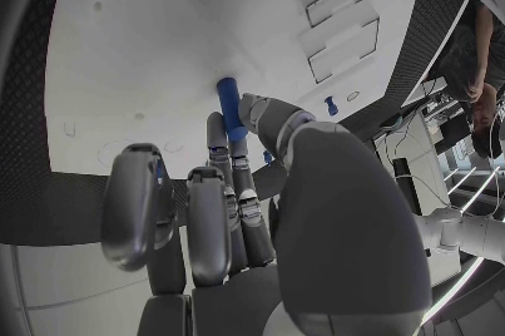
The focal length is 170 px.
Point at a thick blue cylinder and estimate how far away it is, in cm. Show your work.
Pixel: (236, 131)
Opposite edges: (224, 78), (238, 139)
Size in the image = √((238 - 224)² + (139 - 78)²) = 63 px
Actual size ≈ 4.4 cm
Distance = focal length × actual size / size in the image = 170 × 4.4 / 63 = 11.9 cm
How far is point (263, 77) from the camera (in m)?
0.152
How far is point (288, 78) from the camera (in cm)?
16.6
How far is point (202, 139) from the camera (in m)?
0.200
